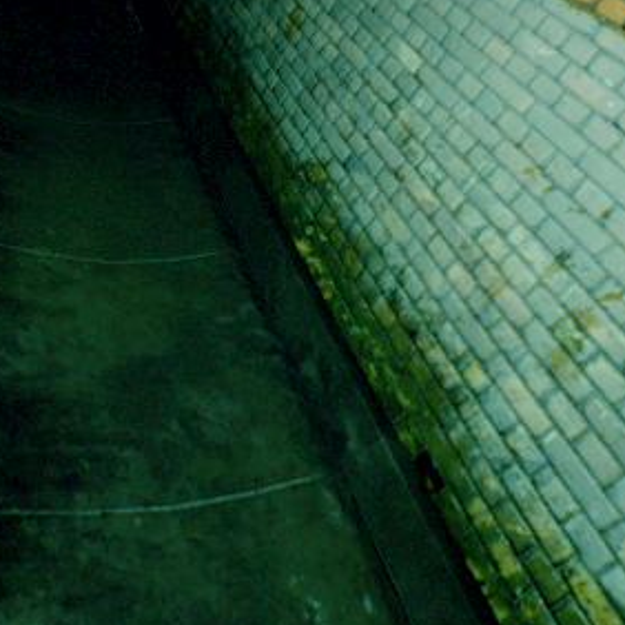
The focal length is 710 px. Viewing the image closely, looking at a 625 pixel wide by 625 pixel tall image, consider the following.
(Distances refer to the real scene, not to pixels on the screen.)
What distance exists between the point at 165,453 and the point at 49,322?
728 mm

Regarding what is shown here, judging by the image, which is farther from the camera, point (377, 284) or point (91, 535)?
point (377, 284)

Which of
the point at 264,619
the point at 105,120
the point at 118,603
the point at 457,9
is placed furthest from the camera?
the point at 105,120

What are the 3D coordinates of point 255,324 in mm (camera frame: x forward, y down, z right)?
(3372, 31, -275)

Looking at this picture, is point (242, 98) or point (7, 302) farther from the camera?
point (242, 98)

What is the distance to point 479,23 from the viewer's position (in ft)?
9.83

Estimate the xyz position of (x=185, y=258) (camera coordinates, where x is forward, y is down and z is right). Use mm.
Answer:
(3577, -291, -655)

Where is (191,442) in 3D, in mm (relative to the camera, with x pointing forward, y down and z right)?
(2896, 474, -484)

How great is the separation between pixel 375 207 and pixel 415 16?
96cm

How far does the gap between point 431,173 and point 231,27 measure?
220 centimetres

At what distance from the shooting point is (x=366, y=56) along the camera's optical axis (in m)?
3.49

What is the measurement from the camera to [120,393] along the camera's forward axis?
291 centimetres

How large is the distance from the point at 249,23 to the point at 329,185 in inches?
61.5

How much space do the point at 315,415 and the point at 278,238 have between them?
907mm

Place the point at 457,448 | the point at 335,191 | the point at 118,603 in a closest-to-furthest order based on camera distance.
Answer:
the point at 118,603 < the point at 457,448 < the point at 335,191

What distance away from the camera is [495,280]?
2.78 metres

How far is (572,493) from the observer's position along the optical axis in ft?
8.17

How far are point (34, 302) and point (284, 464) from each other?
4.02 feet

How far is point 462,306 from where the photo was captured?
2.87m

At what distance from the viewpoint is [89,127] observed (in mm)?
4135

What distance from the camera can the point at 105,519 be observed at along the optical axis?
252 centimetres

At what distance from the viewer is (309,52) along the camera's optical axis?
12.6 feet
